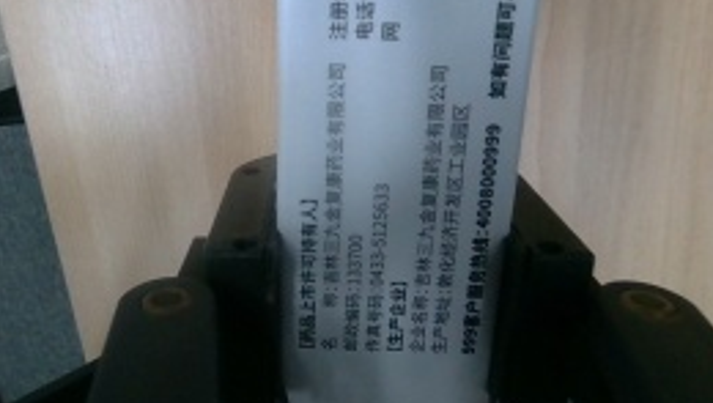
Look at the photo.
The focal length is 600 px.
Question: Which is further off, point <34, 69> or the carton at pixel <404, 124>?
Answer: point <34, 69>

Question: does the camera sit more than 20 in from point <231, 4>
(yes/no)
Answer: no

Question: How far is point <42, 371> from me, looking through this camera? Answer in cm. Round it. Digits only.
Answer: 107

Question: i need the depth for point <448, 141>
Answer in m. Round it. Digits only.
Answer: 0.08

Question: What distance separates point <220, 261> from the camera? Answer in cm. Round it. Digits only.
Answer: 7

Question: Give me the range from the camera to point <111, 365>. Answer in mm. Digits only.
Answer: 59

